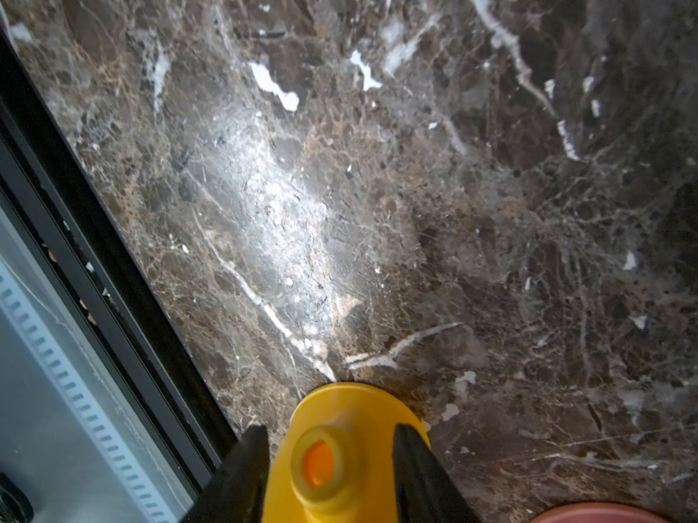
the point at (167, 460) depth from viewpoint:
24.4 cm
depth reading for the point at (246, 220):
16.9 cm
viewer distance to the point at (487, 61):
13.0 cm
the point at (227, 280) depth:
18.2 cm
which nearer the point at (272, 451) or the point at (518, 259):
the point at (518, 259)
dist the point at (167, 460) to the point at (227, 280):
18.6 cm
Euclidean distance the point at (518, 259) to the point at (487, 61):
8.4 cm
